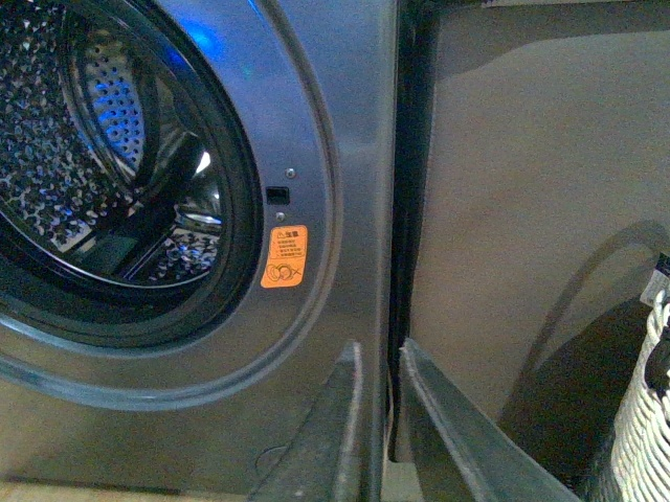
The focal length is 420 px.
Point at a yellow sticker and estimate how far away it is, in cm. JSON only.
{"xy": [284, 258], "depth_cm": 35.3}
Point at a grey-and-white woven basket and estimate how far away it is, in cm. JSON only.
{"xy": [644, 418], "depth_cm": 28.2}
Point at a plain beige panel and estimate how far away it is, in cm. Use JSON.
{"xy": [523, 209], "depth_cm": 32.9}
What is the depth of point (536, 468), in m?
0.062
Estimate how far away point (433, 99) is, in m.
0.296
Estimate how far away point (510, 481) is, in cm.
5.9
